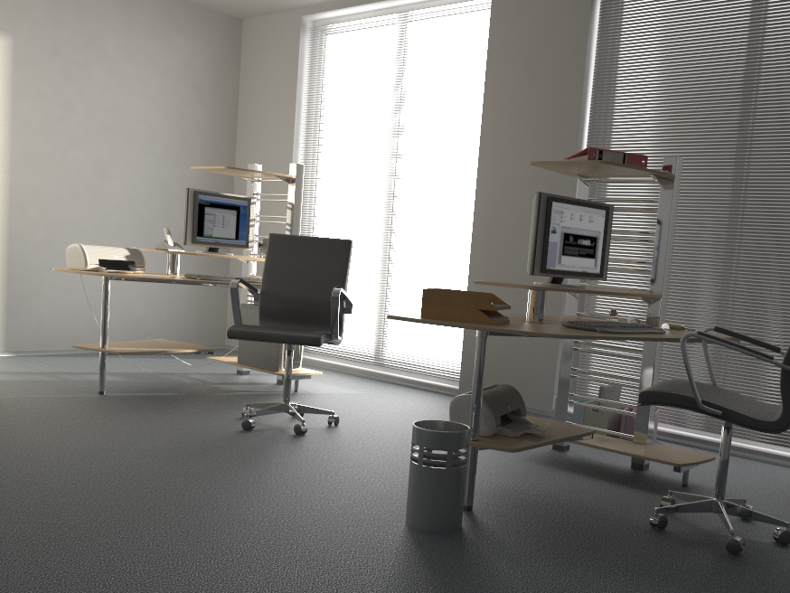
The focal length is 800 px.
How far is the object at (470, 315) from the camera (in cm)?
323.1
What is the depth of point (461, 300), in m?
3.195
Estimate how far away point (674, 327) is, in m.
3.809
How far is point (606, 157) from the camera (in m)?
3.856
